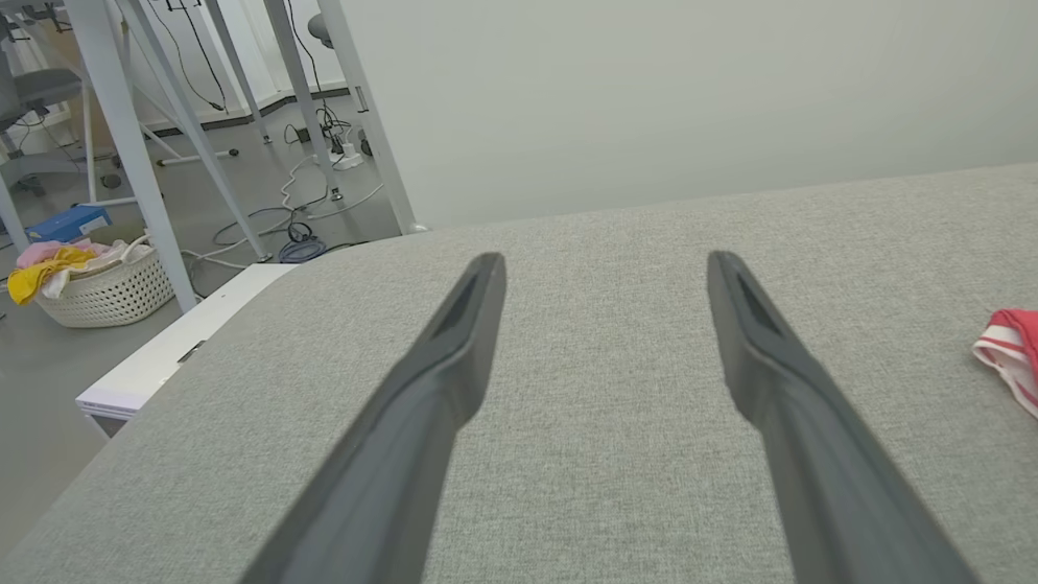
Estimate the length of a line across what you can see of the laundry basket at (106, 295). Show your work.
Real span ≈ 12.7 cm
Endpoints: (94, 274), (122, 324)
Span in the image = √((122 - 94)² + (324 - 274)²) = 57 px
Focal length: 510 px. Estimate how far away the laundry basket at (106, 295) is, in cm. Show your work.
Distance = focal length × real span / span in the image = 510 × 12.7 / 57 = 113.6 cm
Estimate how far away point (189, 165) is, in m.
2.37
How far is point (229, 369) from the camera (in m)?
0.36
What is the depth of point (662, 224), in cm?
42.6
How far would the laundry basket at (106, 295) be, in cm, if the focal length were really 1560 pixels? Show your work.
Distance = focal length × real span / span in the image = 1560 × 12.7 / 57 = 347.6 cm
